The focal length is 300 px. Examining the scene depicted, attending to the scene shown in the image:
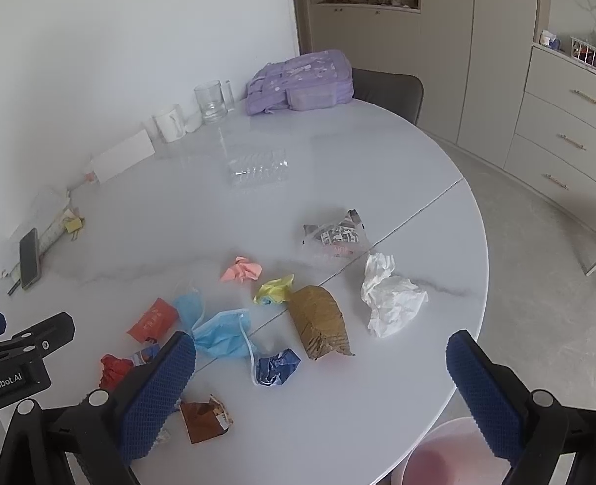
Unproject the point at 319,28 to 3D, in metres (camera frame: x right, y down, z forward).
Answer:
(0.155, -1.960, 2.275)

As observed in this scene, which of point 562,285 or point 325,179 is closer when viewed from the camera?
point 325,179

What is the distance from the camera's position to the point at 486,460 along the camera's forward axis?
0.425 m

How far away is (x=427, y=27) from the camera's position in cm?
151.0

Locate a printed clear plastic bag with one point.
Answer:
[335,235]

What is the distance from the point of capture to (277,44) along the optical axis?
3.148 ft

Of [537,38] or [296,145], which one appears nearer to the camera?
[296,145]

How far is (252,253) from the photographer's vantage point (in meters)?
0.485

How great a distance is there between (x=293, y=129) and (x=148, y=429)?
77.3 centimetres

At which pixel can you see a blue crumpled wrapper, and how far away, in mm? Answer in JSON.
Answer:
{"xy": [276, 366], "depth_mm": 327}

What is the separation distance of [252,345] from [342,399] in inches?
4.98

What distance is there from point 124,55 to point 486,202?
186.9 centimetres

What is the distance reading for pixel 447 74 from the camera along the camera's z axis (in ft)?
5.342

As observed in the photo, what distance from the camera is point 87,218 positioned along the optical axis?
2.109 ft

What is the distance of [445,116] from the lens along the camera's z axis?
6.032 feet

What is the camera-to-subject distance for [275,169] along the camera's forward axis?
0.637 metres

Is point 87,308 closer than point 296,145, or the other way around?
point 87,308

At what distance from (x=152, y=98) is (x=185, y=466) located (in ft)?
3.123

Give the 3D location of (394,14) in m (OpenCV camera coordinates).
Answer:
(0.649, -1.640, 1.633)
